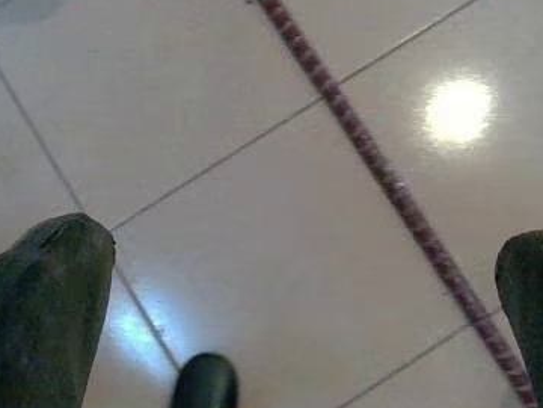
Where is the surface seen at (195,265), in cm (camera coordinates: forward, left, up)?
(64.2, 8.1, -6.5)

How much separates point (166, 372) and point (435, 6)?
0.48 metres

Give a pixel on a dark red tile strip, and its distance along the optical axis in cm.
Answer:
(362, 138), 64.0 cm

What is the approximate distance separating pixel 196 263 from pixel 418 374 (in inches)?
10.02

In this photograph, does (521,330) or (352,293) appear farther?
(352,293)

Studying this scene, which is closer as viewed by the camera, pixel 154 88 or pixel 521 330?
pixel 521 330

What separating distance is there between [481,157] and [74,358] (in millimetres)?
608

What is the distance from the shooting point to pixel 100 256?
0.321ft

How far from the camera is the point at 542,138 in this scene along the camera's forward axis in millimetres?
639

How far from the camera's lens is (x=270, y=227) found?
0.64m

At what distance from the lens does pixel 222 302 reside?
638 mm

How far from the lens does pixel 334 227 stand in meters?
0.64

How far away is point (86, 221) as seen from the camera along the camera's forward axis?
9.6 centimetres

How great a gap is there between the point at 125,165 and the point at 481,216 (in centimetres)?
37.6

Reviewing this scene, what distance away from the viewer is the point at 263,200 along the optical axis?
64.3cm

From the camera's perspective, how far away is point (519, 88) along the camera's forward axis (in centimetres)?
64.6

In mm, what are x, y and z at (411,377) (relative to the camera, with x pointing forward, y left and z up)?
(621, -142, -176)
